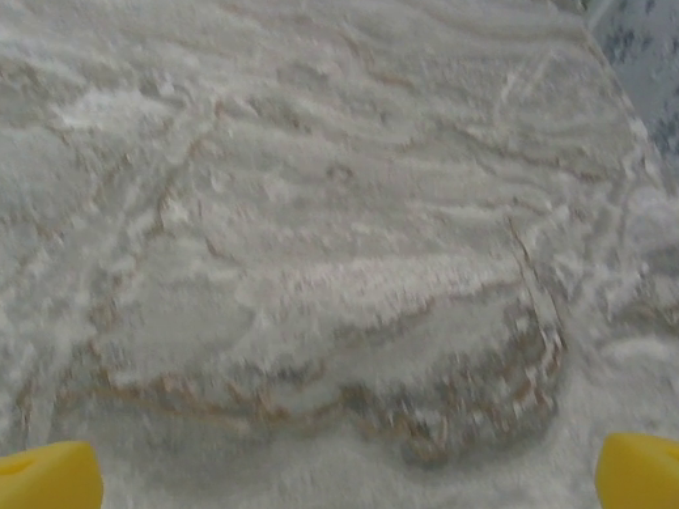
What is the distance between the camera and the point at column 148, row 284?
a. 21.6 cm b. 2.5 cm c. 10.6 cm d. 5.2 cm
a
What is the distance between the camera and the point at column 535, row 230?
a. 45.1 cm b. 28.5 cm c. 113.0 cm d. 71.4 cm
b
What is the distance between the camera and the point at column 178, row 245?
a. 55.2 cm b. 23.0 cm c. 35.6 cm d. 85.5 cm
b
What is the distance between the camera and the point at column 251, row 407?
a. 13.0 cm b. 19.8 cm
b
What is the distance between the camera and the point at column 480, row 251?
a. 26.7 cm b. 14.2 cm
a
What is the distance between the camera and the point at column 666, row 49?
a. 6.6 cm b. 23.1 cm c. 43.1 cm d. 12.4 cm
c
